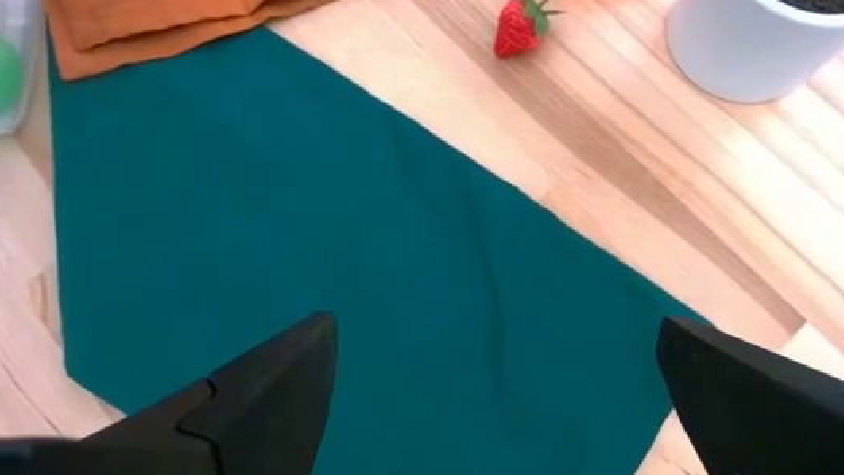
Should a rope on the green cloth at x=266, y=204 be pulled rightwards to centre it in the frame?
Yes.
If the potted plant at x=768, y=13 were nudged toward the picture's centre line, which way would it travel, right or left?
Left.
To set a cup at the far right of the pair in the image, next to which object should it go, the strawberry at x=523, y=19 or the potted plant?
The potted plant.
